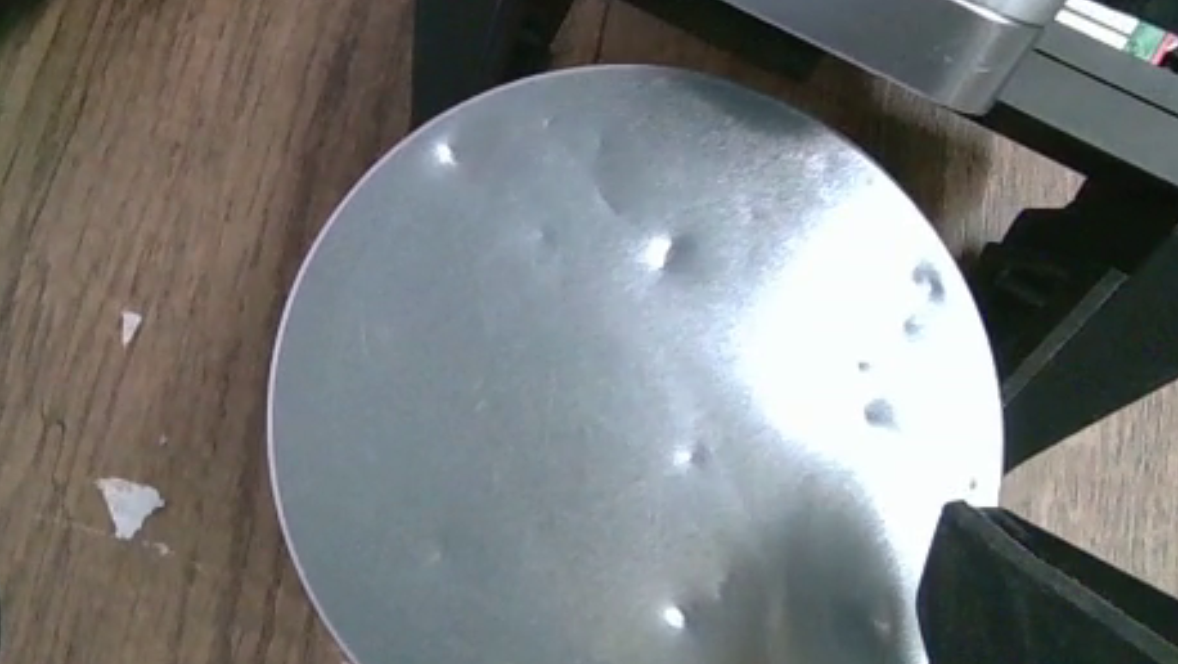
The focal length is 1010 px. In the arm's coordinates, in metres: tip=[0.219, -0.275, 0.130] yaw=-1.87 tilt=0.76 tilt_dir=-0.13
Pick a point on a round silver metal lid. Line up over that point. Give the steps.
Round silver metal lid: pixel (634, 379)
Going straight down, the gripper lands at: (492, 566)
Error right in the picture ≈ 0.018 m
Error up in the picture ≈ 0.021 m
Picture right, in the arm's axes = (cos(yaw), sin(yaw)) = (cos(-1.87), sin(-1.87)) = (-0.295, -0.956)
Picture up, in the arm's axes = (-sin(yaw), cos(yaw)) = (0.956, -0.295)
Move = error right × picture right + error up × picture up = 0.018 × (-0.295, -0.956) + 0.021 × (0.956, -0.295) = (0.015, -0.023) m
Goal = tip + move = (0.219, -0.275) + (0.015, -0.023) = (0.234, -0.298) m
Length of the move = √(0.015² + (-0.023)²) = 0.027 m
Lined up before the move (within 0.02 m)? 0.027 ≥ 0.02, so no
